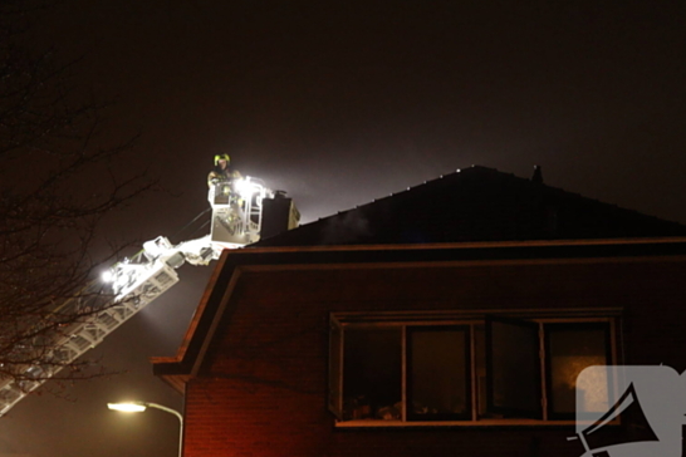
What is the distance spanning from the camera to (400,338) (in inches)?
548

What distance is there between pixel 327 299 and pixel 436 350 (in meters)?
1.84

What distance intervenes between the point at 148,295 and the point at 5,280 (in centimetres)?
1765

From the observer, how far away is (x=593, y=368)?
43.9 ft

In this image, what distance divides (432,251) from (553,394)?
272cm

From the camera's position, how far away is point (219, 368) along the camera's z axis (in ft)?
46.1

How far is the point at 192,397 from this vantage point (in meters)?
13.9

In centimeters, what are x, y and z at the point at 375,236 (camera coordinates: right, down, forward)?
(50, 13, 1442)

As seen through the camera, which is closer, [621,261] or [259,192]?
[621,261]

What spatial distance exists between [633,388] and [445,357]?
2.69 meters

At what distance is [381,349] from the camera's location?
13.9m

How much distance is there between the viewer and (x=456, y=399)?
44.5 feet

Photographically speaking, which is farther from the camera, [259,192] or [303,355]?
[259,192]

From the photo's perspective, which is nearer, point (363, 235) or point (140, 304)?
point (363, 235)

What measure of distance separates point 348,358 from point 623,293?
418 centimetres

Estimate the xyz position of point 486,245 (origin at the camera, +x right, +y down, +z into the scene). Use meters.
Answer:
(2.15, 0.25, 13.81)

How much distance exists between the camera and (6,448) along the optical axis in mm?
43388

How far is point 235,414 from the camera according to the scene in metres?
13.8

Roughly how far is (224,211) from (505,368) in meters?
15.4

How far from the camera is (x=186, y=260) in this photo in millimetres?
28267

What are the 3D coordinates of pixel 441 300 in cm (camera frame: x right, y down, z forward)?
(149, 109, 1394)
